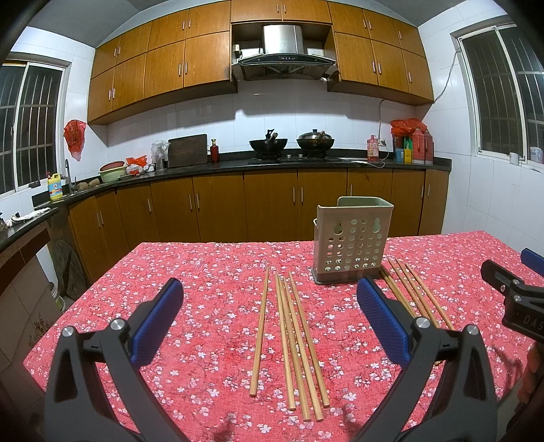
the surface at (228, 145) minus the surface at (277, 340) depth (feet): 5.5
distant one of the surface at (415, 88), the surface at (381, 227): surface at (415, 88)
camera range to the surface at (337, 64) (feet): 4.4
range offset the surface at (381, 141) behind the surface at (169, 273) (feet): 5.0
